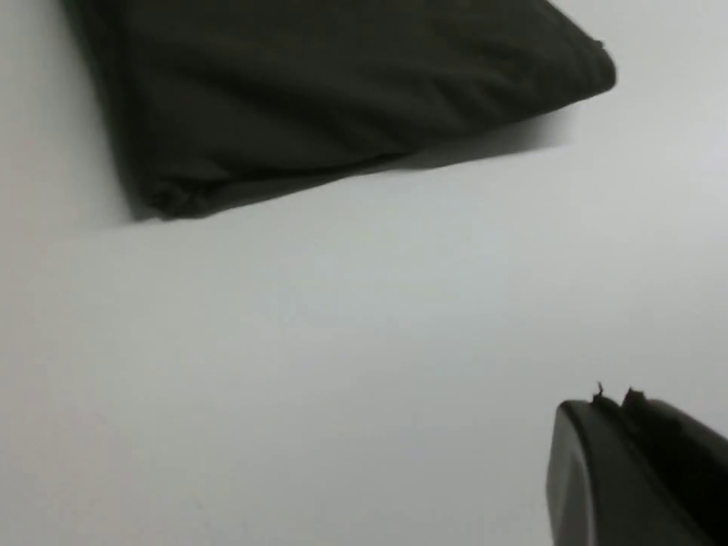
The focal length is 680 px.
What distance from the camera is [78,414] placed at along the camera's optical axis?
0.336m

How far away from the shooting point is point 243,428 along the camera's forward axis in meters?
0.359

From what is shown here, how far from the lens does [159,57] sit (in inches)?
15.28

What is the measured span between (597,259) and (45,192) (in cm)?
36.3

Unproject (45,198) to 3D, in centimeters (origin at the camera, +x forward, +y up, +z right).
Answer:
(37.5, 4.1, -17.5)

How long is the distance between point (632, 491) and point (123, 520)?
0.291 metres

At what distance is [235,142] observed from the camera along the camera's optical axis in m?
0.396

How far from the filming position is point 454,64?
0.476 m

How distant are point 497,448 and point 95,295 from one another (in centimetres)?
24.4

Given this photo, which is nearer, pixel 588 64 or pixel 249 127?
pixel 249 127

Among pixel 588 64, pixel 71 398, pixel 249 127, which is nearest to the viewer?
pixel 71 398

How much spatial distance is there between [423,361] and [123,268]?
18.1 centimetres

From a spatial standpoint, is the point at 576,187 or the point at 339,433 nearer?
the point at 339,433

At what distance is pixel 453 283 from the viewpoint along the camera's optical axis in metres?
0.443

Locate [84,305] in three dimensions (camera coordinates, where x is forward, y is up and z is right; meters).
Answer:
(0.359, -0.017, -0.147)

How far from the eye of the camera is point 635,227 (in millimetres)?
519

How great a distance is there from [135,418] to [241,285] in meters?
0.094

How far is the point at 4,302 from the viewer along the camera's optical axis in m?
0.346

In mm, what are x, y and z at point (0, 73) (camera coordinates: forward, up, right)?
(396, 115, -210)

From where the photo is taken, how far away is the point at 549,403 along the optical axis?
43.2cm

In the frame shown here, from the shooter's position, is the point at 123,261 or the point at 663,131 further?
the point at 663,131

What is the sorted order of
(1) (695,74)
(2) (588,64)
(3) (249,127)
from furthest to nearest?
(1) (695,74)
(2) (588,64)
(3) (249,127)

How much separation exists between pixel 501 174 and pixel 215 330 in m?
0.239
